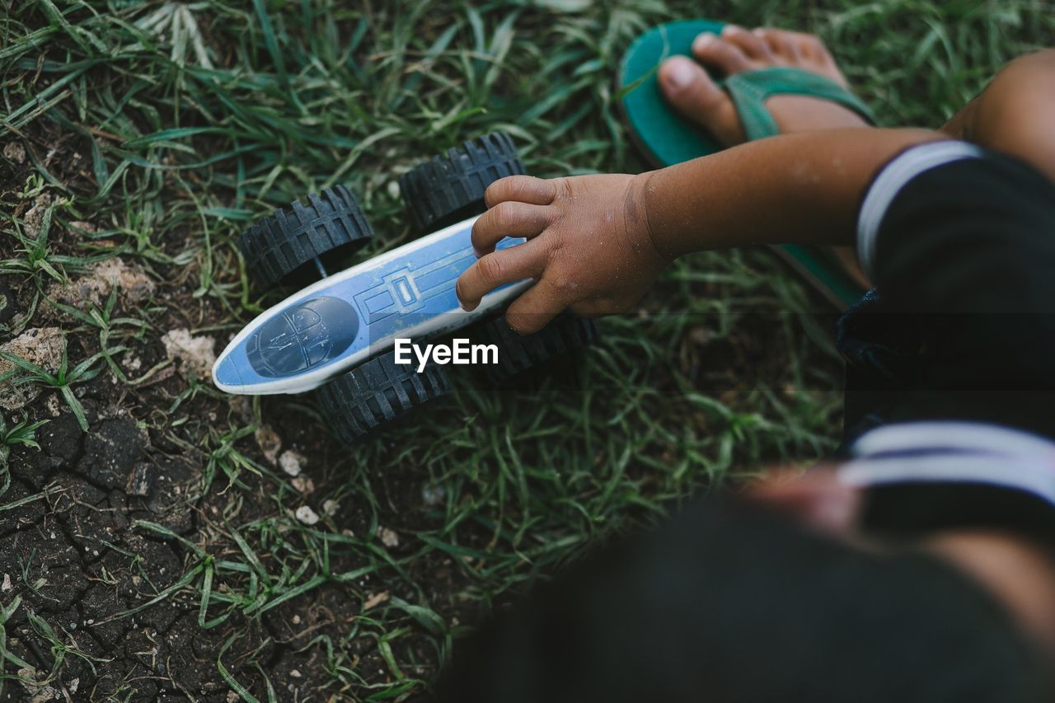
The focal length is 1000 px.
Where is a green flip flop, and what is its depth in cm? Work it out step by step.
Position in the image: (754, 119)
Endpoints: (639, 38), (862, 289)
Size in the image = √((862 − 639)² + (289 − 38)²) = 336 px
True size ≈ 16.9 cm
Distance from the camera = focal length × true size ÷ size in the image = 1000 × 16.9 ÷ 336 = 50.3 cm
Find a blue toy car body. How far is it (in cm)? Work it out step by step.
Position in the image: (358, 316)
Endpoints: (215, 379), (522, 240)
Size in the image = √((522 − 215)² + (379 − 240)²) = 337 px
True size ≈ 14.2 cm
Distance from the camera = focal length × true size ÷ size in the image = 1000 × 14.2 ÷ 337 = 42.1 cm
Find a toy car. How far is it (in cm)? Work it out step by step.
Position in the image: (380, 297)
Endpoints: (215, 377), (522, 241)
Size in the image = √((522 − 215)² + (377 − 241)²) = 336 px
True size ≈ 14.2 cm
Distance from the camera = focal length × true size ÷ size in the image = 1000 × 14.2 ÷ 336 = 42.3 cm
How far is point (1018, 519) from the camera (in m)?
0.291
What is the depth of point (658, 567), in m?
0.266
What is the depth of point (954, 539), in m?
0.286
